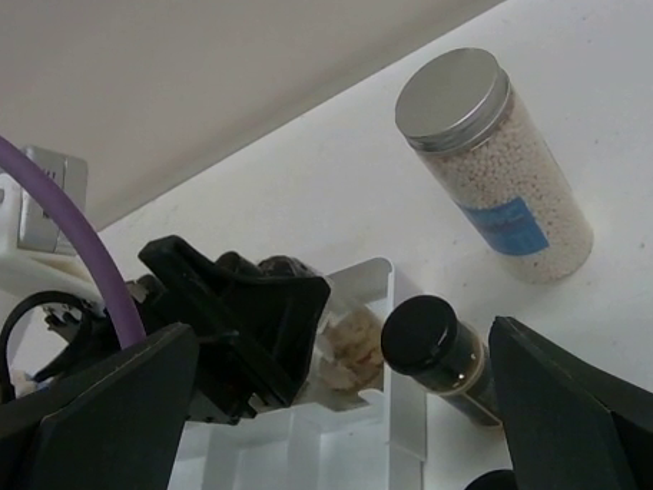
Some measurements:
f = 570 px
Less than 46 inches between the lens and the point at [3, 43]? yes
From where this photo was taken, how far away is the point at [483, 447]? around 12.6 inches
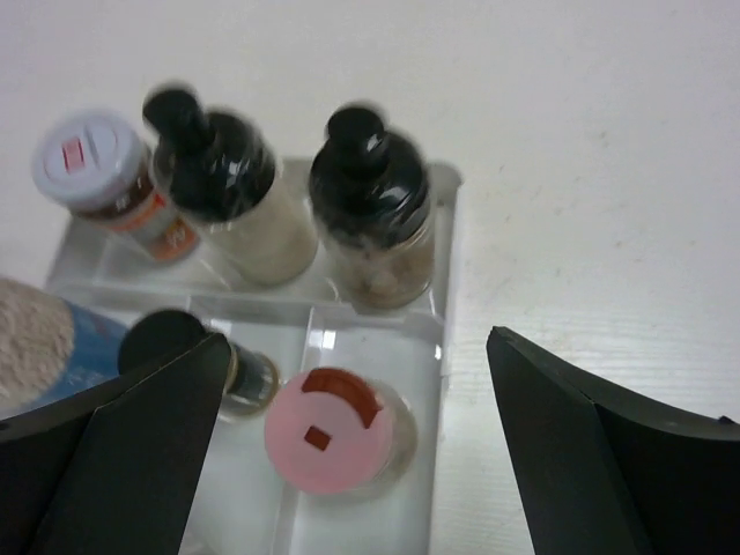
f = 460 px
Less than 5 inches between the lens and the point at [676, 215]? no
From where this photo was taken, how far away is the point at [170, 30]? around 17.0 inches
